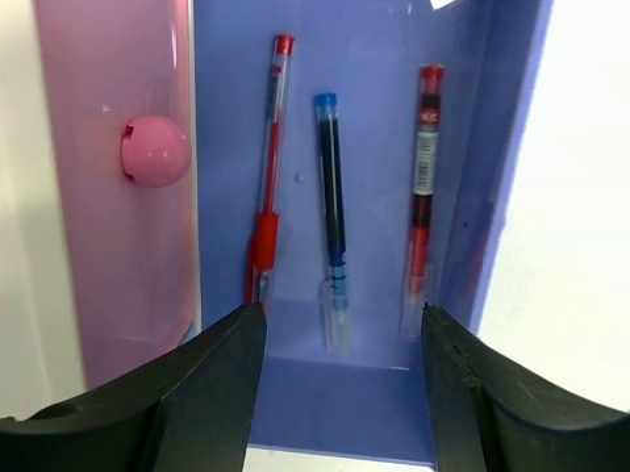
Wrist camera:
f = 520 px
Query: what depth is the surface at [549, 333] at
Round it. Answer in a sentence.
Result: From the viewpoint of this photo, the surface at [549, 333] is 0.28 metres away.
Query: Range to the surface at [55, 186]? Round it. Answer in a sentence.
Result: The distance from the camera to the surface at [55, 186] is 0.11 metres.
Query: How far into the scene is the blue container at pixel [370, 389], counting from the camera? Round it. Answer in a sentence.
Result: The distance between the lens and the blue container at pixel [370, 389] is 0.28 metres.
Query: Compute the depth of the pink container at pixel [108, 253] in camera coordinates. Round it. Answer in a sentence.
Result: From the viewpoint of this photo, the pink container at pixel [108, 253] is 0.13 metres away.
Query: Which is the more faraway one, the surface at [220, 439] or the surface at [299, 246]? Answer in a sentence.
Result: Seen from the camera, of the surface at [220, 439] and the surface at [299, 246] the further one is the surface at [299, 246].
